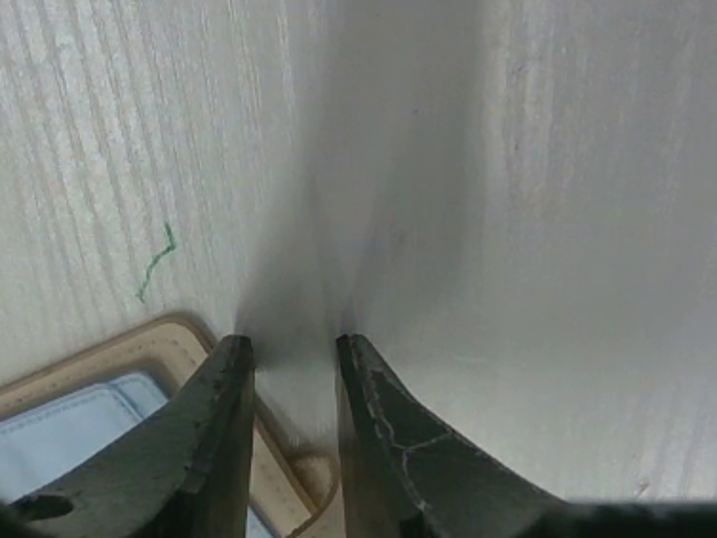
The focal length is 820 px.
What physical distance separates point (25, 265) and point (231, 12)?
0.060m

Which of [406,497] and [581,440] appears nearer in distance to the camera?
[406,497]

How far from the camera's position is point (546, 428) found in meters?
0.162

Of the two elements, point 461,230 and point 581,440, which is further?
point 581,440

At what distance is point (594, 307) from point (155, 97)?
83 millimetres

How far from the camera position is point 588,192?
0.136m

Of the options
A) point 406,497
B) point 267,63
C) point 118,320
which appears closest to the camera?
point 406,497

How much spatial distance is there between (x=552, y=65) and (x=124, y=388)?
0.098 m

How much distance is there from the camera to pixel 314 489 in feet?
0.541

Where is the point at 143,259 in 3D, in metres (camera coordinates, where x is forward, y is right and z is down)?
(0.143, -0.038, -0.002)

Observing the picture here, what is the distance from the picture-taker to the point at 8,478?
0.560ft

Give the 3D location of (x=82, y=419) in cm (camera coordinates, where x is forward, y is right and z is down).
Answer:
(16.2, -5.6, 3.0)

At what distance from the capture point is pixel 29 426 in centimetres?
16.3

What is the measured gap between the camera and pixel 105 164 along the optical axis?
0.437ft

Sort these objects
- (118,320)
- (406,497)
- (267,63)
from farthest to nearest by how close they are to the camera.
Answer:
(118,320), (267,63), (406,497)

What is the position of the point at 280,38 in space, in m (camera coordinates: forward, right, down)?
(0.122, -0.012, -0.035)

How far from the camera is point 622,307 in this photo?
147 mm

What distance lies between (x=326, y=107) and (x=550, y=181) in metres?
0.038

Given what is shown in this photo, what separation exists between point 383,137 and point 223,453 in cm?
5.9

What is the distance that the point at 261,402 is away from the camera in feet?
0.523

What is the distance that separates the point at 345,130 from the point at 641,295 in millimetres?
60

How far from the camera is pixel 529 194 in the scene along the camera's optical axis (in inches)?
5.37
